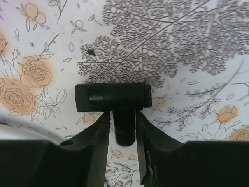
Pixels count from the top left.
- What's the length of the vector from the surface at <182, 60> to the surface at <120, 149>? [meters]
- ~0.124m
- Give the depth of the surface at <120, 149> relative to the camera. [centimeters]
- Maybe 18.6cm.
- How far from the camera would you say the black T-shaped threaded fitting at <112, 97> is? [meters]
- Approximately 0.126m.
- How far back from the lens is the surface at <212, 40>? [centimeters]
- It's 11.6cm away.
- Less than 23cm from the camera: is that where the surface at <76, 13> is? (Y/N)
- Y
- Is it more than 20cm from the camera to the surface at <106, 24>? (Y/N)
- N
